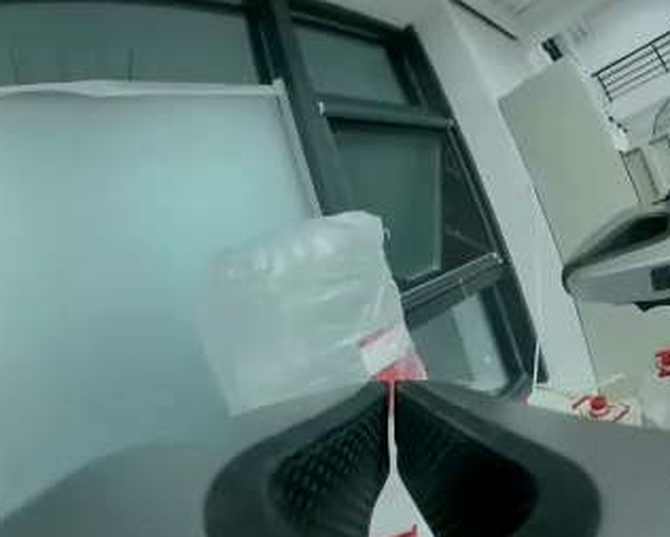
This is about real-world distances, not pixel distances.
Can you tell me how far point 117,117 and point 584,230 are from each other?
182.8 centimetres

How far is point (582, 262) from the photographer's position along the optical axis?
0.18m

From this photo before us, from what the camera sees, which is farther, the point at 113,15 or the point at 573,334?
the point at 573,334

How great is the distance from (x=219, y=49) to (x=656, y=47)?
22.015ft

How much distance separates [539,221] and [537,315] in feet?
1.62

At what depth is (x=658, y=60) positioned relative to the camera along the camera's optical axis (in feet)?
10.00

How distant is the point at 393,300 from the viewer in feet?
1.31

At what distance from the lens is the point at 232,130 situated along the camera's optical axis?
982 millimetres

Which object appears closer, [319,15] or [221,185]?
[221,185]

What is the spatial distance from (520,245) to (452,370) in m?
0.71

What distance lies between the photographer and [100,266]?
2.366ft

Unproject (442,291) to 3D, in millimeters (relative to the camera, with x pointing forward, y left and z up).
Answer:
(1233, -425, -99)

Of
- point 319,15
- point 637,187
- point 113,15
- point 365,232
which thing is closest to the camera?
point 365,232

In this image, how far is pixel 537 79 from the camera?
112.3 cm

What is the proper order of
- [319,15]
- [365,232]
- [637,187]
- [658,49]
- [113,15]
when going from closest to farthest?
[365,232] < [113,15] < [637,187] < [319,15] < [658,49]

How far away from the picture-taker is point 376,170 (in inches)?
50.45

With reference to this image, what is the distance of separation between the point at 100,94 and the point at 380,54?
1508 mm

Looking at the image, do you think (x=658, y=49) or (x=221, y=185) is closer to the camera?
(x=221, y=185)

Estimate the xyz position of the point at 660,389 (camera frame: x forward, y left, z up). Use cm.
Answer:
(83.8, -121.7, -51.5)

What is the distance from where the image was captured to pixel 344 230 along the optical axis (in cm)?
36.0

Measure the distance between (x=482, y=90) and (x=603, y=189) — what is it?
77.8cm

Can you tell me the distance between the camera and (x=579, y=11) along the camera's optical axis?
1489 millimetres

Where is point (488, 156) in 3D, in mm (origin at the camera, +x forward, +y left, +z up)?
(1448, -781, 571)
